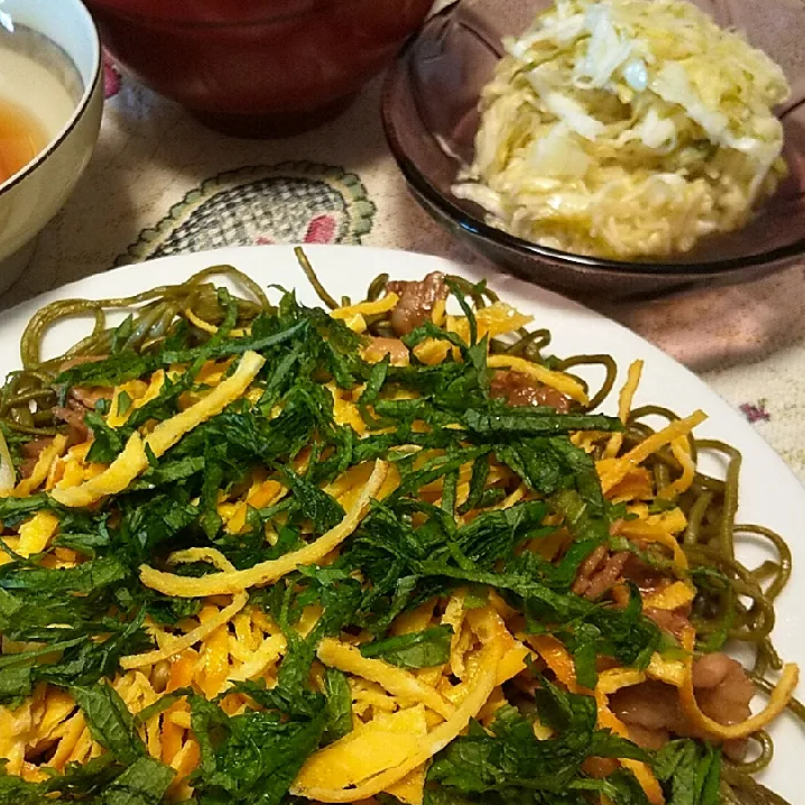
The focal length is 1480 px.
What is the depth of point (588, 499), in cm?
33.2
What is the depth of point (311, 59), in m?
0.42
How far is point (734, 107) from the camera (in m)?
0.40
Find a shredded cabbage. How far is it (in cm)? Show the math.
Pixel: (626, 128)
Endpoints: (473, 148), (787, 94)
Span in the image = √((787 - 473)² + (148 - 94)²) = 319 px
Real span ≈ 8.8 cm
Distance = focal length × real span / span in the image = 1480 × 8.8 / 319 = 40.8 cm
